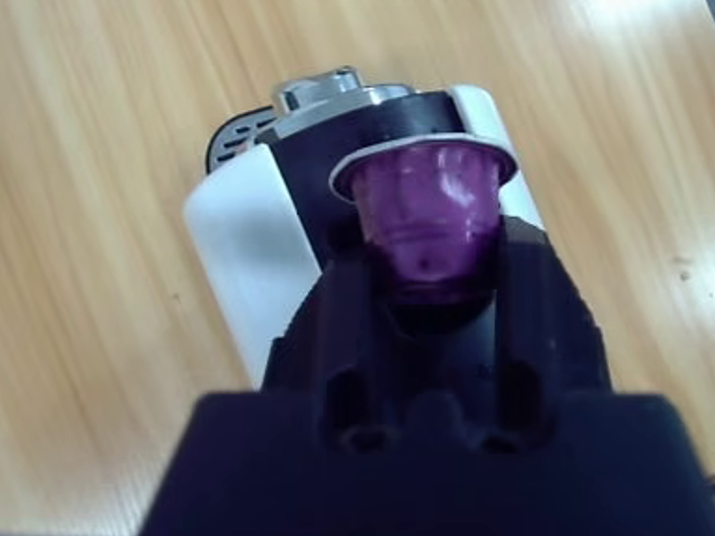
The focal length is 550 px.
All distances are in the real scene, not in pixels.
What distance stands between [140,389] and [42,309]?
68mm

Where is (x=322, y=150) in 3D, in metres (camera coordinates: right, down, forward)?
(-0.008, -0.028, 0.134)

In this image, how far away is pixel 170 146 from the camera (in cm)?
34.5

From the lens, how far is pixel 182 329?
1.103 feet

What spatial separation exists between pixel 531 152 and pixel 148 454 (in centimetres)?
30.6

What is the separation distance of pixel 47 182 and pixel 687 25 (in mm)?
458

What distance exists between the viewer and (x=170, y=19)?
352 millimetres

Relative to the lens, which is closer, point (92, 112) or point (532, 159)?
point (92, 112)

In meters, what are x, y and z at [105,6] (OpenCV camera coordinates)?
(-0.146, -0.153, 0.346)

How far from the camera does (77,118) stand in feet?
1.111

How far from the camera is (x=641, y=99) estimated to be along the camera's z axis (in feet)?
1.295

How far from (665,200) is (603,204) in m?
0.053

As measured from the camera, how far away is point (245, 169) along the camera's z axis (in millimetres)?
137

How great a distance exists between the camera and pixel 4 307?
0.325 metres

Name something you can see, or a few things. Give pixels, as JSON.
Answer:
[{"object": "purple capsule", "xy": [426, 213]}]

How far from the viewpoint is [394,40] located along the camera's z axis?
14.60 inches

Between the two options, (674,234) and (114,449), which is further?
(674,234)

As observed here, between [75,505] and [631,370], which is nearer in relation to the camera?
[75,505]
